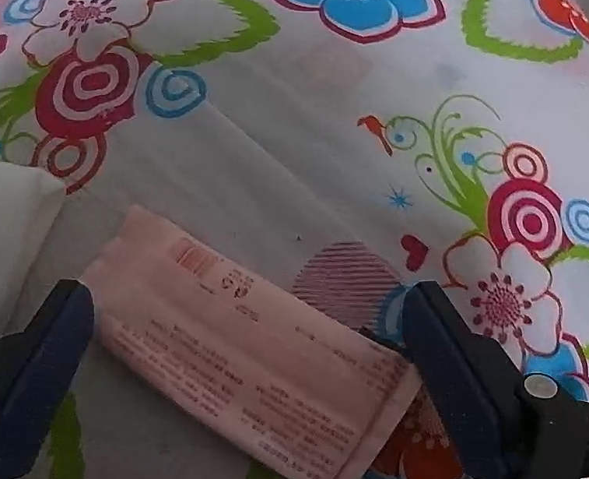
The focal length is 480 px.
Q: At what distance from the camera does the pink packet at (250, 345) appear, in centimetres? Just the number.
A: 11.6
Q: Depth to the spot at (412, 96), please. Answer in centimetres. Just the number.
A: 16.4
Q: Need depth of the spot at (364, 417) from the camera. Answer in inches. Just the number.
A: 4.3
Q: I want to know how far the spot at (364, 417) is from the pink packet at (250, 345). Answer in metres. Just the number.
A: 0.033
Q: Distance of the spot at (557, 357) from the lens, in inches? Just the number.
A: 4.6
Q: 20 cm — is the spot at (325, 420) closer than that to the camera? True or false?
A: true
